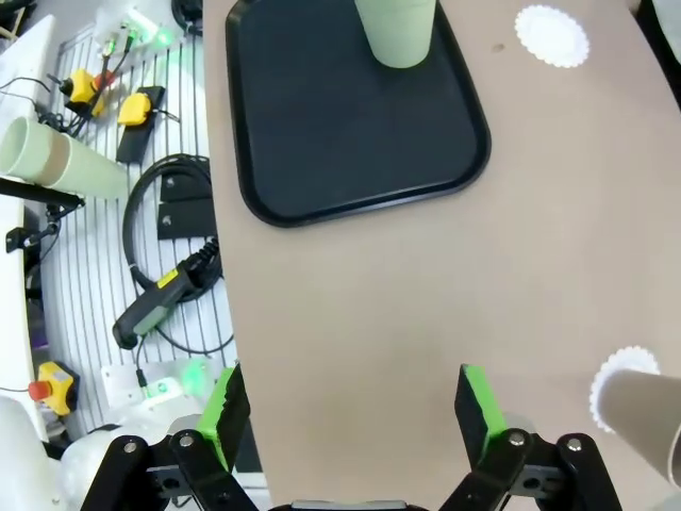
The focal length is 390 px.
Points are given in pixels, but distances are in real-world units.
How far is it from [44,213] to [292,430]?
0.689 m

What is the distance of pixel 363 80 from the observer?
1.275 feet

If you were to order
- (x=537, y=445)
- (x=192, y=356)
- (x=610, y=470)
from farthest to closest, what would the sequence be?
(x=192, y=356) → (x=610, y=470) → (x=537, y=445)

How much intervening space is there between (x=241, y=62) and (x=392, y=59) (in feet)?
0.614

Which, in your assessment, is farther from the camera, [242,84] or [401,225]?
[242,84]

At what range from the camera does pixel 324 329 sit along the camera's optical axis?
1.256 feet

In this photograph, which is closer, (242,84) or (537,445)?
(537,445)

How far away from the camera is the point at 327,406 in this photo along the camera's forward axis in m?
0.378

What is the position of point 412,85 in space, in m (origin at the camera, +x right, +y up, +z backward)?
(0.076, 0.196, -0.379)

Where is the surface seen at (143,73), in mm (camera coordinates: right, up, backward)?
(-391, 381, -621)

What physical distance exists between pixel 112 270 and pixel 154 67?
1.305 ft

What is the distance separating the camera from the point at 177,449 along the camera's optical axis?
9.1 centimetres

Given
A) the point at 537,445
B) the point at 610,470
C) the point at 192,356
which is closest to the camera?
the point at 537,445

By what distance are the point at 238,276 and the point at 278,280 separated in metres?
0.045

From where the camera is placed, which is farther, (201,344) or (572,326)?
(201,344)

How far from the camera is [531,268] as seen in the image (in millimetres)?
351

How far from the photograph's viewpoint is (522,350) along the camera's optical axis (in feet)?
1.143

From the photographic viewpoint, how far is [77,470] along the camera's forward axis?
30.5 centimetres

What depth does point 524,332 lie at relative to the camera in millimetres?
349

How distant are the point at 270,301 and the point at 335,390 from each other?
0.113m

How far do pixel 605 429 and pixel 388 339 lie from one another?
27.0cm

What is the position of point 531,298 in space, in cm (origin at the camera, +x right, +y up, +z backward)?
(18.8, -3.1, -35.0)

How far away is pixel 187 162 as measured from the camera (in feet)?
1.854
